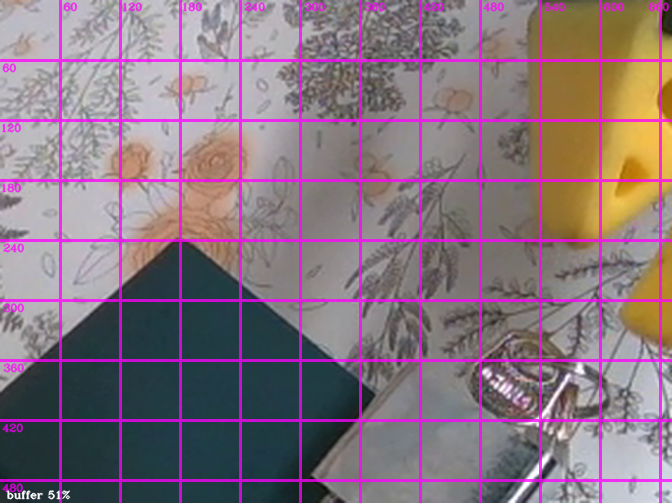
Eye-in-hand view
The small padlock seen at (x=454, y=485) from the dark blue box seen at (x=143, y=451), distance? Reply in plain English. The small padlock seen at (x=454, y=485) and the dark blue box seen at (x=143, y=451) sit about 5.9 centimeters from each other.
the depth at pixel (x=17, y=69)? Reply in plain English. Measured from the camera, pixel (x=17, y=69) is 43.4 centimeters away.
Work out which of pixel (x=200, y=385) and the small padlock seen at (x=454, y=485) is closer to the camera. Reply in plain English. Weighing pixel (x=200, y=385) against the small padlock seen at (x=454, y=485) for camera distance, the nearer is the small padlock seen at (x=454, y=485).
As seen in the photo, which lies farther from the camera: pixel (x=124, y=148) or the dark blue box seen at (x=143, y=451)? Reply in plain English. In terms of distance to the camera, between pixel (x=124, y=148) and the dark blue box seen at (x=143, y=451) the larger belongs to pixel (x=124, y=148).
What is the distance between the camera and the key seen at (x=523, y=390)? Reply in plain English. From the lens, the key seen at (x=523, y=390) is about 15.9 centimeters away.
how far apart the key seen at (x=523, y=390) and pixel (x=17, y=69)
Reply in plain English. The vector from the key seen at (x=523, y=390) to pixel (x=17, y=69) has a length of 35.0 centimeters.
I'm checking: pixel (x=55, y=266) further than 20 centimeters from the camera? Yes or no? Yes.
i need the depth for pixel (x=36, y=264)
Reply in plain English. The depth of pixel (x=36, y=264) is 36.6 centimeters.
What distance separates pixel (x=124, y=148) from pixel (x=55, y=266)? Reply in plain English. The actual distance between pixel (x=124, y=148) and pixel (x=55, y=266) is close to 6.2 centimeters.
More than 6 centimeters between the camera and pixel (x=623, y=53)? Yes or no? Yes.
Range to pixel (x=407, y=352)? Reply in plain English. The distance between the lens and pixel (x=407, y=352) is 31.3 centimeters.
